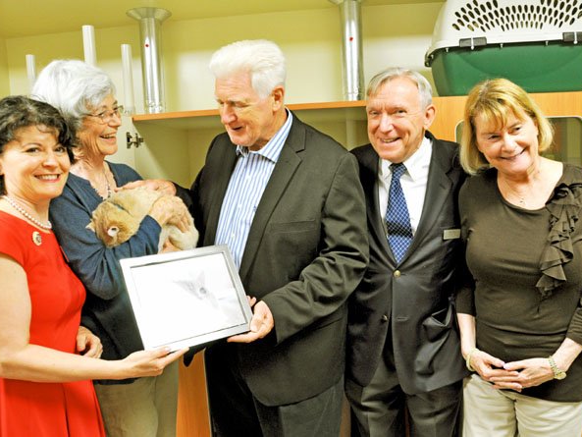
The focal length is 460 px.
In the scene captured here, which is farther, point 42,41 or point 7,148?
point 42,41

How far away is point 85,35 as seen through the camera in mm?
1805

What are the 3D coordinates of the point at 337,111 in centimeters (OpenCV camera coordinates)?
(18, -43, 184)

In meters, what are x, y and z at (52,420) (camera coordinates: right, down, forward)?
(-0.54, 0.46, 1.04)

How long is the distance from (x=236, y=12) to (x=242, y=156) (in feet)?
3.58

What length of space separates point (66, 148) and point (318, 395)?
94 cm

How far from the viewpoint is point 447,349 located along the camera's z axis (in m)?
1.46

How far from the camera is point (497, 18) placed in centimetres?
164

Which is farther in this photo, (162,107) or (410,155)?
(162,107)

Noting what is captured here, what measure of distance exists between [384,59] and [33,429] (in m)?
1.97

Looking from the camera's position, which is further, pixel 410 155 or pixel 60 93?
pixel 410 155

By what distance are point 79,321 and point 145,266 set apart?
23 centimetres

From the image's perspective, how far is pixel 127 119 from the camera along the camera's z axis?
182 centimetres

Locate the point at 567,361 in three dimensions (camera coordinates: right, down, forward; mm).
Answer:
(747, 387, 1250)

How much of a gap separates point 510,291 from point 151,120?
1443mm

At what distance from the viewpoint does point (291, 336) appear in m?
1.28

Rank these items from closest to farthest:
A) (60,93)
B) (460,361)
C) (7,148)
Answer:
(7,148) → (60,93) → (460,361)

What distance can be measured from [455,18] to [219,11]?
3.56 ft

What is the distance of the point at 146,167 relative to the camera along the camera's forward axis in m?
1.96

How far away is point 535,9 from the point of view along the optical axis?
5.35 ft

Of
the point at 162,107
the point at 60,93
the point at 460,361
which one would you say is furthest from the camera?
the point at 162,107

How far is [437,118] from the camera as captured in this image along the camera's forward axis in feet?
5.62

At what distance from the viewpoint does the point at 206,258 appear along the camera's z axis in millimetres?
1216
